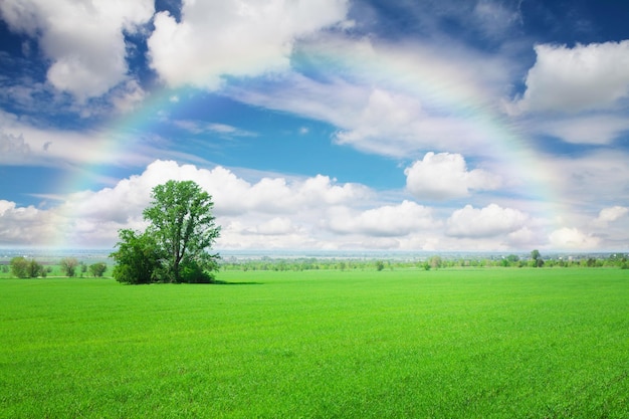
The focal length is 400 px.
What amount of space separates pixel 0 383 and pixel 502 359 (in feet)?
56.7

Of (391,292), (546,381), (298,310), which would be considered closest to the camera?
(546,381)

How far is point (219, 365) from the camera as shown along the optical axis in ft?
47.8

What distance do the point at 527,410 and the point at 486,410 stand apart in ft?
3.54

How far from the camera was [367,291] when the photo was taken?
52.8 meters

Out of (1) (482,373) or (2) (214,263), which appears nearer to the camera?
(1) (482,373)

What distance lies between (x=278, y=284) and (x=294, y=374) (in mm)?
58066

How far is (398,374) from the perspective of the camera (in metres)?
13.4

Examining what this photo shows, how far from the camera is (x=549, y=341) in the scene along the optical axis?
756 inches

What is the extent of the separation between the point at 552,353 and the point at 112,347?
18673mm

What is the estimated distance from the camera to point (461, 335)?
20.7 metres

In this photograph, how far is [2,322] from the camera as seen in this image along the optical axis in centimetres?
2453

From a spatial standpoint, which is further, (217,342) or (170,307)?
(170,307)

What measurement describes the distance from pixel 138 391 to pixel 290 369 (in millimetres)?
4979

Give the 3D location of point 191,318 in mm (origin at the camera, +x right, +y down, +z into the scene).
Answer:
(-8229, 7255, 26859)

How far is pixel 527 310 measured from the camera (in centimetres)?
3114

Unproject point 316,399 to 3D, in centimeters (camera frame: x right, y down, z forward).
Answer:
(4, 528, 1116)

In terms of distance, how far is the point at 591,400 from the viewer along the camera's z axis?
37.0 ft

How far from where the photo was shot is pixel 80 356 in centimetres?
1569

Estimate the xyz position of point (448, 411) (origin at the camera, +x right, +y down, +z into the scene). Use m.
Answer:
(3.46, 5.21, 10.37)

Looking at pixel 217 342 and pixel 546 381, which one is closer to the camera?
pixel 546 381

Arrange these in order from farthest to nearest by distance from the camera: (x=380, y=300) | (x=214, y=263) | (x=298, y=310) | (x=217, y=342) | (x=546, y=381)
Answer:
(x=214, y=263) > (x=380, y=300) > (x=298, y=310) > (x=217, y=342) > (x=546, y=381)

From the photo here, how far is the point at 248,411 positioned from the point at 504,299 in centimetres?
3719
